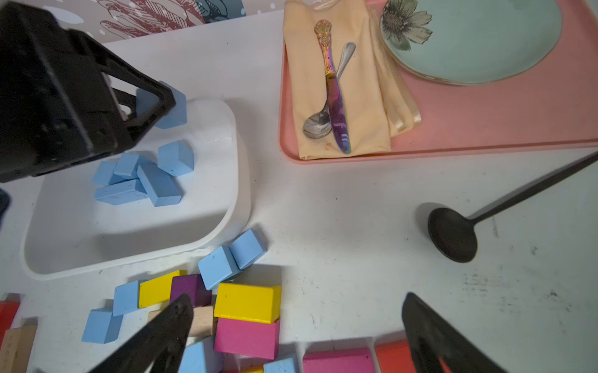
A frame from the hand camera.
To shift a digital zoom from framing the blue block near (102, 327) to framing the pink block near (347, 360), which horizontal direction must the view pan in the image, left or right?
right
Suppose something hits the blue block near (102, 327) on the side opposite the pink block near (347, 360). Does the blue block near (102, 327) move left or right in the image?
right
